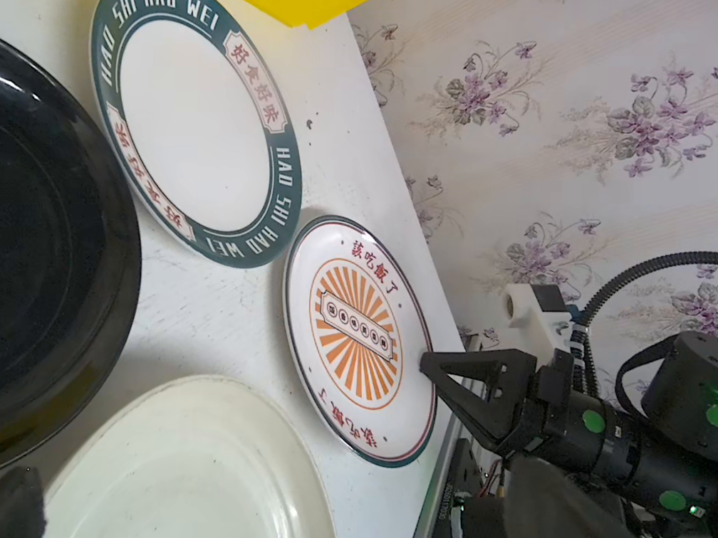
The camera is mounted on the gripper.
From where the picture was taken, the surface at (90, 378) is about 177 millimeters away.
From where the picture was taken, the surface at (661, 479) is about 388 millimeters away.
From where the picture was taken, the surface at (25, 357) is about 161 millimeters away.
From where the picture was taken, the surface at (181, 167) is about 262 millimeters away.
